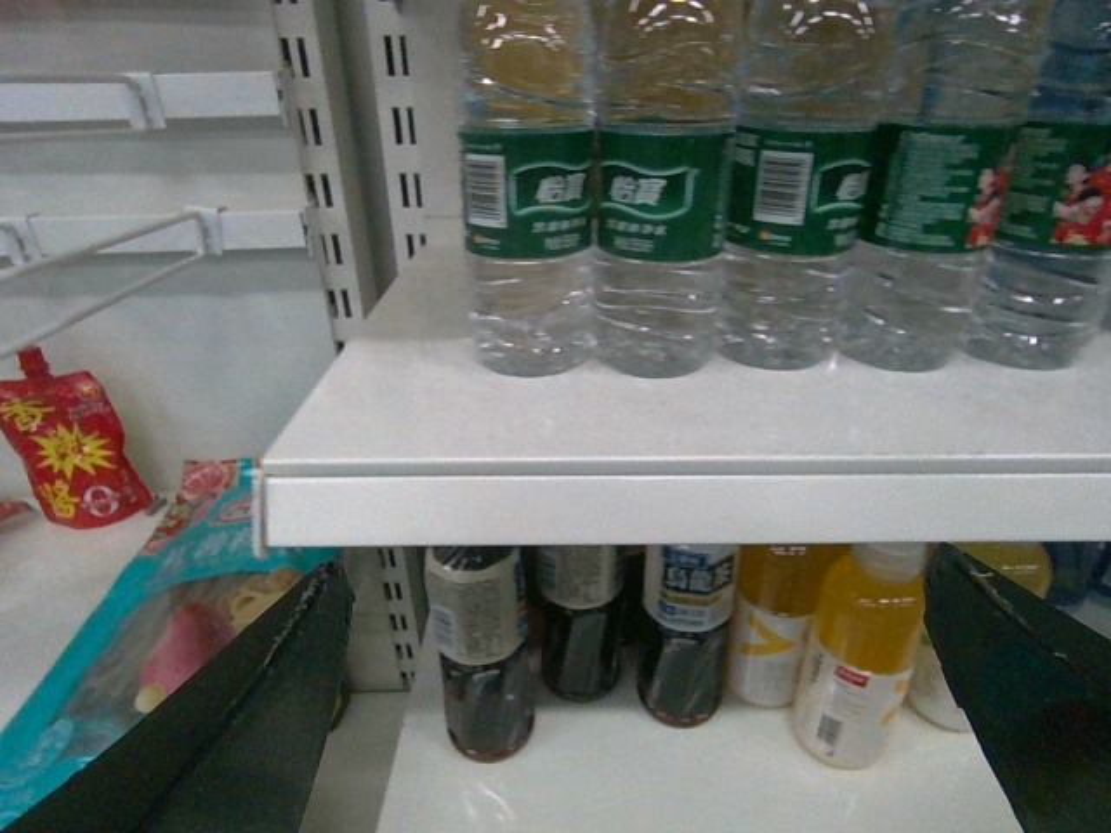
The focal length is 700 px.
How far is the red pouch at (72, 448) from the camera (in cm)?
62.1
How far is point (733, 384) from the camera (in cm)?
35.1
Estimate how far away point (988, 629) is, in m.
0.087
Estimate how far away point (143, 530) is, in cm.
64.5
